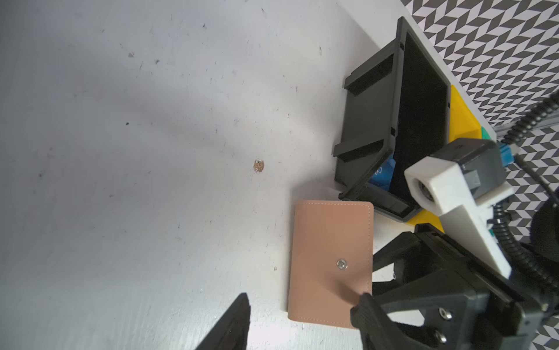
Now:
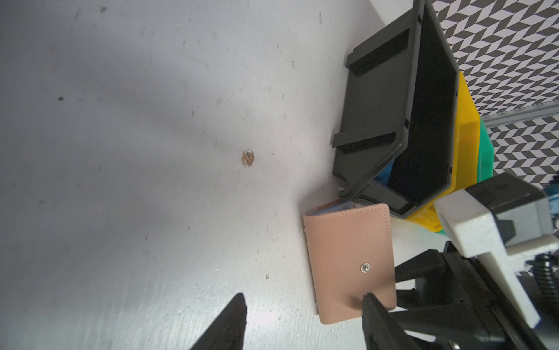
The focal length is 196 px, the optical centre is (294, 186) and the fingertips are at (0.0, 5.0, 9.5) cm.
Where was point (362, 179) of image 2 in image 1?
[358, 182]
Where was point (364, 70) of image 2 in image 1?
[360, 90]
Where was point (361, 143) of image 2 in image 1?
[357, 152]
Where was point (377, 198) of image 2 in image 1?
[375, 201]
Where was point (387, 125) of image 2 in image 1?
[376, 134]
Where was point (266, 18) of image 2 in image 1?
[274, 55]
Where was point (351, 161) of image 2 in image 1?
[349, 167]
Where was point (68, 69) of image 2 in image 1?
[132, 104]
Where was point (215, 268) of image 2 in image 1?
[231, 257]
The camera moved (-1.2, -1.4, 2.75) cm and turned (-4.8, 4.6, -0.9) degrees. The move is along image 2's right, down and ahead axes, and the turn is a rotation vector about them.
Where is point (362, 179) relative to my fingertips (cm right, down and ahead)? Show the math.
Match in image 1: (358, 182)
Lens distortion: small
Corrected for the turn = (358, 182) rotated by (4.8, -4.6, 0.9) degrees = (341, 167)
Parallax in x = 341 - 362 = -21 px
Pixels from centre = 341 - 294 = 47 px
Depth = (focal length · move right - pixels from centre · move ahead) / parallax = (196 · (-1.2) - 47 · 2.75) / (-21) = (-235.2 - 129.25) / (-21) = -364.45 / (-21) = 17.4 cm
Right of the camera = (x - centre x) · depth / focal length = (362 - 294) · 17.4 / 196 = 6.0 cm
Down from the camera = (y - centre y) · depth / focal length = (179 - 186) · 17.4 / 196 = -0.6 cm
From the fingertips = (right, down, depth) - fingertips = (6.0, -0.6, 17.4) - (0.0, 5.0, 9.5) = (6.0, -5.6, 7.9) cm
Is that point where the fingertips would close? no
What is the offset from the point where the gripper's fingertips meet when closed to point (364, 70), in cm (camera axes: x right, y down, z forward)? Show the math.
Match in image 1: (360, 90)
Lens distortion: small
Corrected for the turn = (360, 90) rotated by (4.8, -4.6, 0.9) degrees = (347, 72)
Parallax in x = 347 - 364 = -17 px
Pixels from centre = 347 - 294 = 53 px
Depth = (focal length · move right - pixels from centre · move ahead) / parallax = (196 · (-1.2) - 53 · 2.75) / (-17) = (-235.2 - 145.75) / (-17) = -380.95 / (-17) = 22.4 cm
Right of the camera ≈ 7.9 cm
Down from the camera ≈ -12.5 cm
From the fingertips = (right, down, depth) - fingertips = (7.9, -12.5, 22.4) - (0.0, 5.0, 9.5) = (7.9, -17.5, 12.9) cm
Is that point where the fingertips would close? no
